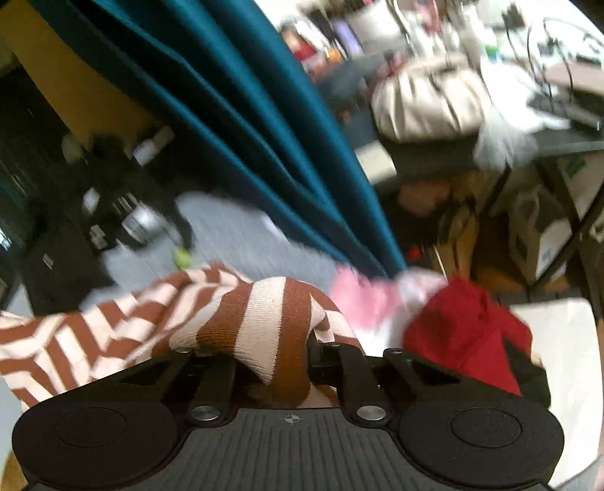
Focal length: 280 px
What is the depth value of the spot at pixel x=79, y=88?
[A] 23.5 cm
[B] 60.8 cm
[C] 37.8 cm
[C] 37.8 cm
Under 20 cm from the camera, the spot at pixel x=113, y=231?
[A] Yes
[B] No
[B] No
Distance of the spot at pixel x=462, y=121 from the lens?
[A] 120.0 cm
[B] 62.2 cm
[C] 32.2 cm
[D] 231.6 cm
[C] 32.2 cm
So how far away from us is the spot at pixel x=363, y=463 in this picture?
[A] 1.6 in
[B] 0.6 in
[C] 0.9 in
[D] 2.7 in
[A] 1.6 in
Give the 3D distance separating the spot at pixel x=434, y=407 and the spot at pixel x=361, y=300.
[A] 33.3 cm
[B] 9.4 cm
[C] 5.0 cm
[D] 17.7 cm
[A] 33.3 cm
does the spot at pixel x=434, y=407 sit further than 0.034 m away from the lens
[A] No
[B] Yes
[B] Yes
